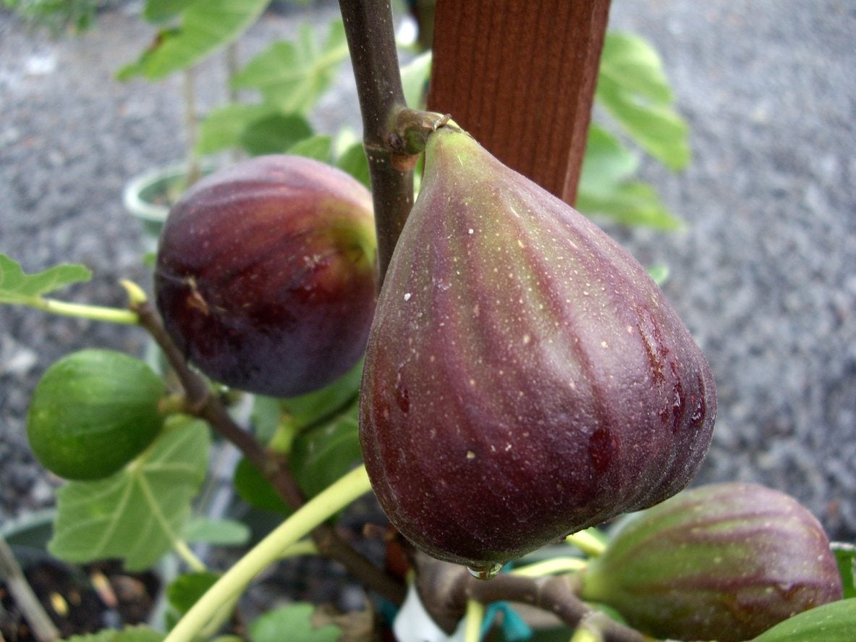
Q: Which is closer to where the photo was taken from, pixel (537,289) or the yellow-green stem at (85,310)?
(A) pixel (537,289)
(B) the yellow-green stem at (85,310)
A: A
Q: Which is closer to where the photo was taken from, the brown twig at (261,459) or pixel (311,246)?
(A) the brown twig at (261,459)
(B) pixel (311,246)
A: B
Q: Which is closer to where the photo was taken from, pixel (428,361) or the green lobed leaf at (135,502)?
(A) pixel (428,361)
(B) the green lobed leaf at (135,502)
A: A
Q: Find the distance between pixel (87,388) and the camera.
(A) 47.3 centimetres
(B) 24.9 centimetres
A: B
